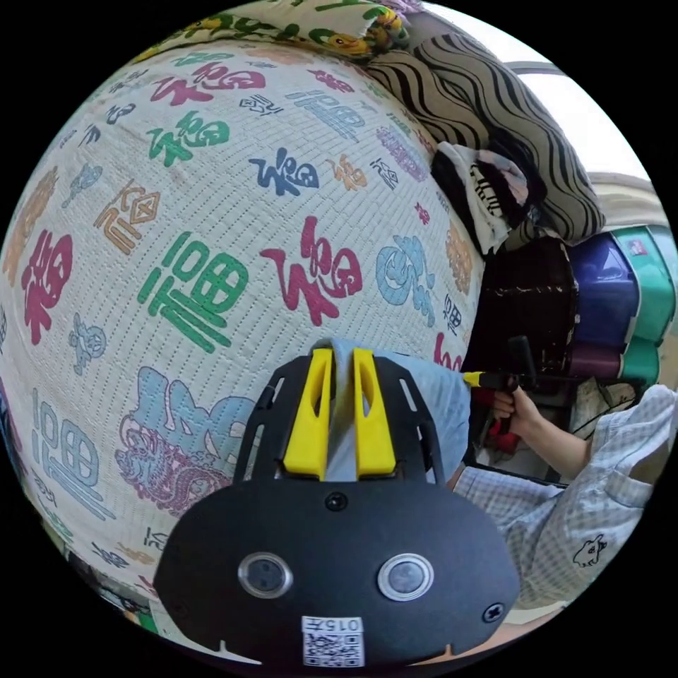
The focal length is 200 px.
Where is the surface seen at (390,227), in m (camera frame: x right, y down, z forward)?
(0.073, -0.178, 0.261)

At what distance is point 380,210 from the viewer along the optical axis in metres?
0.25

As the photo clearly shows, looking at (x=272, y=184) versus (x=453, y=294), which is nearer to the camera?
(x=272, y=184)

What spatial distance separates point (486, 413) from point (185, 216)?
3.781 feet

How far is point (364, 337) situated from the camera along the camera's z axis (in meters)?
0.24

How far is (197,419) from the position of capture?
144mm

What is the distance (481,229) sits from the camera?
1.408 ft

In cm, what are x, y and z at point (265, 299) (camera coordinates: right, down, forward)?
(-7.2, -4.4, 17.5)

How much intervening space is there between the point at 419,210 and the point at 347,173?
0.17 m

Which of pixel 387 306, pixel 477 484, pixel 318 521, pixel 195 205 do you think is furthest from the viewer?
pixel 477 484

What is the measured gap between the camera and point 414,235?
29.5 centimetres

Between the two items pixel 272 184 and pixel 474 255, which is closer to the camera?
pixel 272 184

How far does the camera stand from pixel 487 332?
2.350 ft

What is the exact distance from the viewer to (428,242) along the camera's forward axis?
31.9 cm

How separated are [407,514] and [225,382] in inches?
6.79

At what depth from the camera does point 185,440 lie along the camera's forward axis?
13.6cm

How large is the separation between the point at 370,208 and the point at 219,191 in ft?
0.64

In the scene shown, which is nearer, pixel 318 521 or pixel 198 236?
pixel 318 521

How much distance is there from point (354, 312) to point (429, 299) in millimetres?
170

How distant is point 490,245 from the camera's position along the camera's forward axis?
1.512 ft

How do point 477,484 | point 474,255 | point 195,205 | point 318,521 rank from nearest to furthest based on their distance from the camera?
point 318,521
point 195,205
point 477,484
point 474,255

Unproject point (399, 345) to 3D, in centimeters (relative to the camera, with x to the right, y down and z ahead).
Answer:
(8.4, 0.0, 27.9)

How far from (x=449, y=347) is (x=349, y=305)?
0.26 meters
